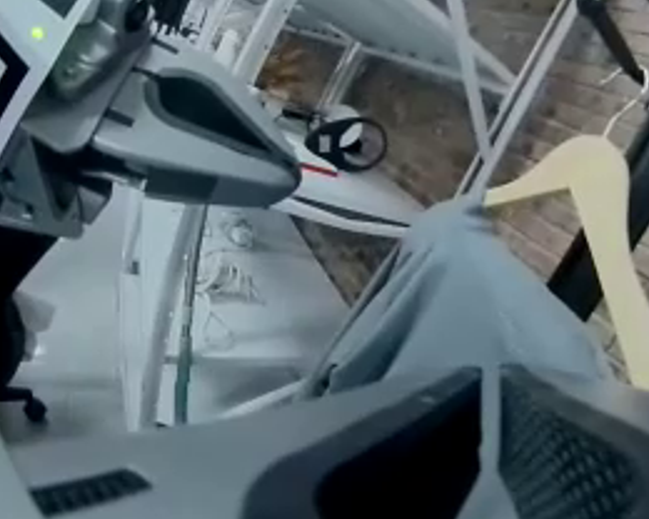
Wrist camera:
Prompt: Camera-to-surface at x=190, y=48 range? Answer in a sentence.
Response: Looking through the camera, the surface at x=190, y=48 is about 21.0 centimetres away.

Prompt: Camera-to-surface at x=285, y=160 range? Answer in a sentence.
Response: Looking through the camera, the surface at x=285, y=160 is about 21.2 centimetres away.

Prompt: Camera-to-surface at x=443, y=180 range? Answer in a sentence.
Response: Looking through the camera, the surface at x=443, y=180 is about 108.0 centimetres away.

